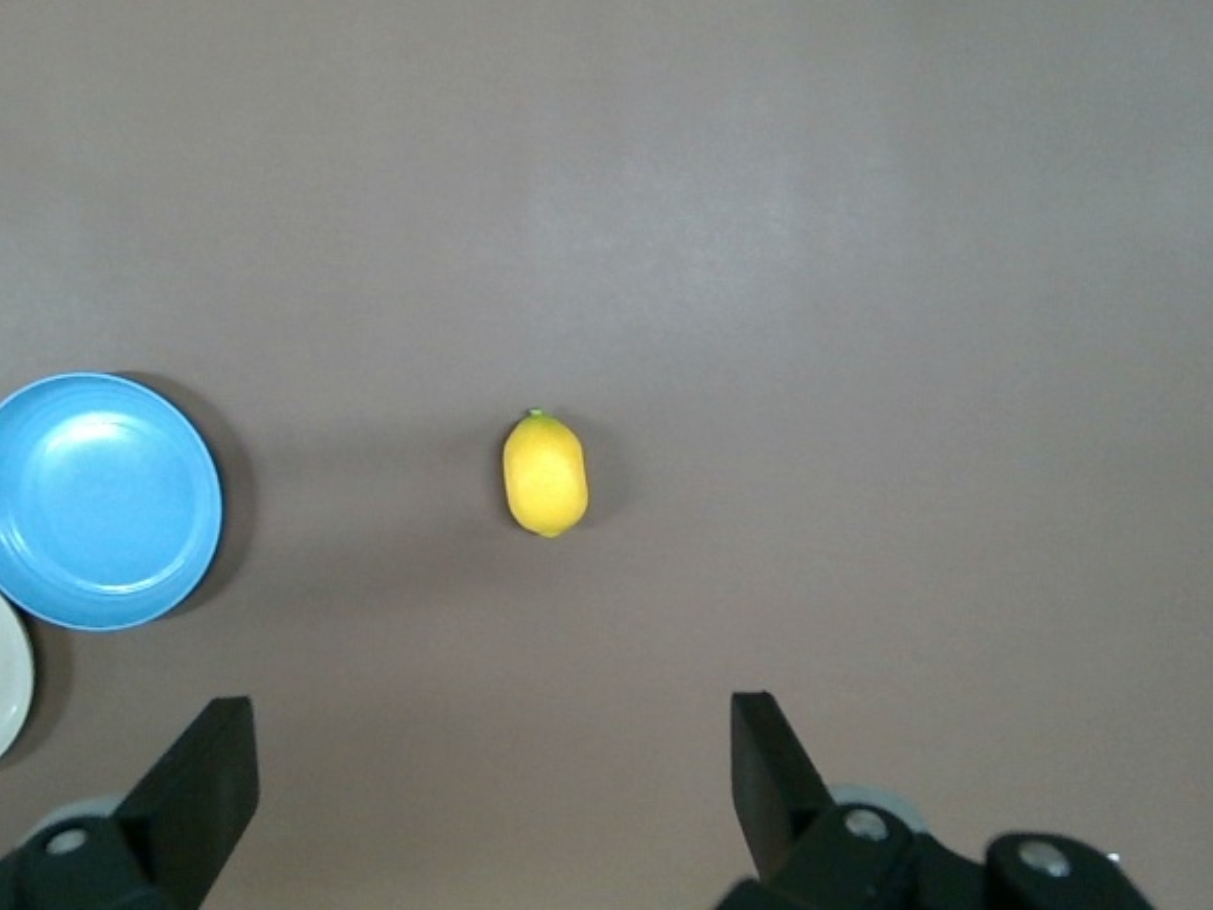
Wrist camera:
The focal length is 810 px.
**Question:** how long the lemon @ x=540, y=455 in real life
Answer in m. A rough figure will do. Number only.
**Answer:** 0.09

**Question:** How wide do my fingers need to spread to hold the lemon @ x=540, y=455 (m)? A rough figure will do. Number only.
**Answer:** 0.06

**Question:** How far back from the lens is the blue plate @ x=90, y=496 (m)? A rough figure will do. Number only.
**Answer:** 0.63

